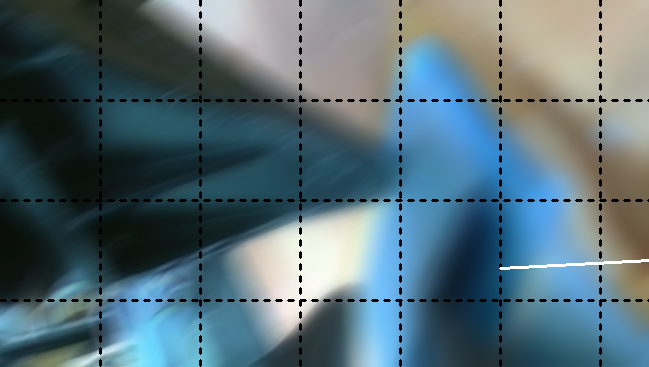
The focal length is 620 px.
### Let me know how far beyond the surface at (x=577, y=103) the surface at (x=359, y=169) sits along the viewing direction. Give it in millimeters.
42

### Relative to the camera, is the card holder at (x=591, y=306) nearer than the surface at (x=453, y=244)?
Yep

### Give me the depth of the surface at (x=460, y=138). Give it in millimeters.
136

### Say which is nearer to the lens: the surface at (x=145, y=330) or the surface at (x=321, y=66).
surface at (x=321, y=66)

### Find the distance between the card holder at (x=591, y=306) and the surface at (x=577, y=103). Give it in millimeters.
40

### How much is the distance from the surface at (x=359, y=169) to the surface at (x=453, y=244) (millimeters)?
37

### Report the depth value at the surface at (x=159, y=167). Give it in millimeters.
159

